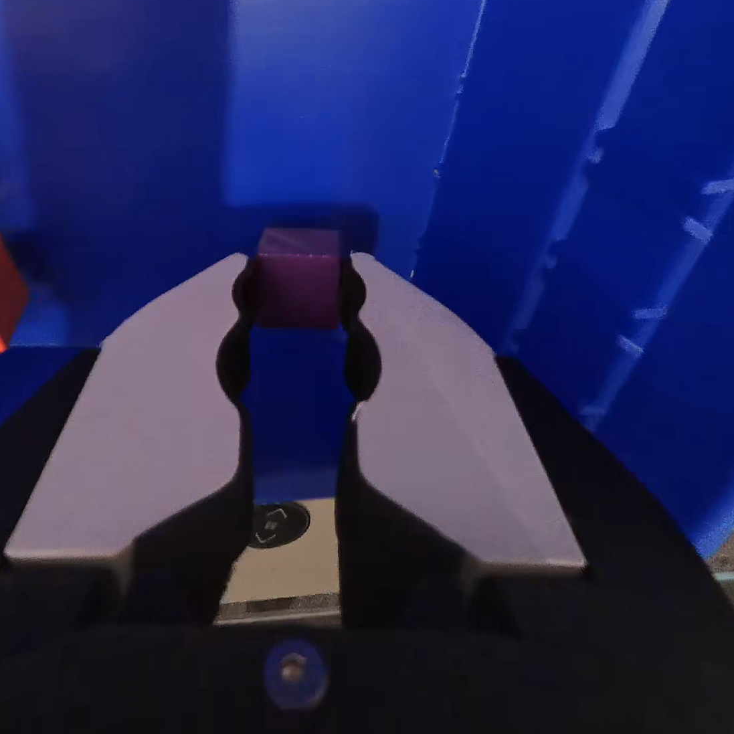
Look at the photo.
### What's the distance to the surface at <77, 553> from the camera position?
It's 2.4 inches away.

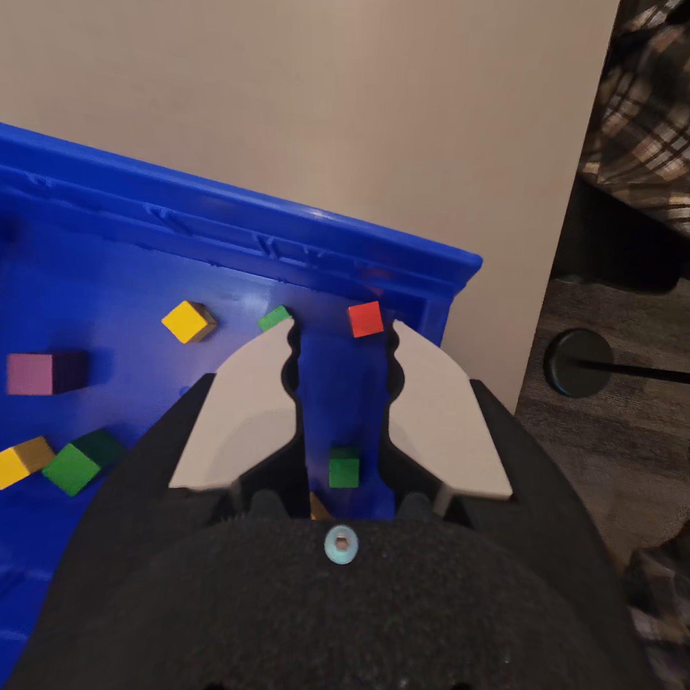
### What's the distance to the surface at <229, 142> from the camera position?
It's 7.8 inches away.

